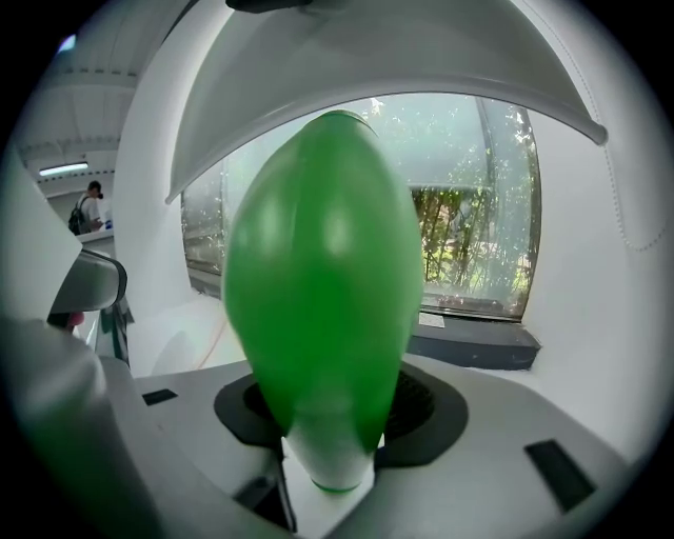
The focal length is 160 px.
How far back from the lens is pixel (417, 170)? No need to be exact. Around 303 mm.
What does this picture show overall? A fisheye view shows a shiny green bottle-like object close to the camera, with a window, a partly lowered blind and white walls behind it.
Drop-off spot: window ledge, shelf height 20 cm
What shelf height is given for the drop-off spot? The shelf height given is 20 cm.
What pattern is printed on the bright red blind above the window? The blind above the window is not red; it is plain grey-white with no visible pattern.
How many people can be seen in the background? One person
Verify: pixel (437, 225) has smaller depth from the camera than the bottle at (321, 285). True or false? False.
